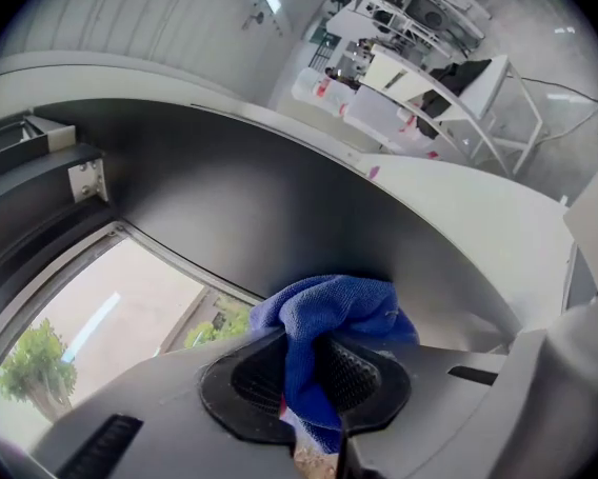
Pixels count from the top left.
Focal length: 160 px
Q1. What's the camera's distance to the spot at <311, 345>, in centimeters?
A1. 8.1 cm

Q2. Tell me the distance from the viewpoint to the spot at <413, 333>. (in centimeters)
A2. 7.6 cm

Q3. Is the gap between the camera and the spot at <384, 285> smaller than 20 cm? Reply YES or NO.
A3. YES

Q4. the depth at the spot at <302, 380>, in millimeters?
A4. 77 mm

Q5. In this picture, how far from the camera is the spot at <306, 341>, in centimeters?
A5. 8.0 cm

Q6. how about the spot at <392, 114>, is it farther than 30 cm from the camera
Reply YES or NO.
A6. YES

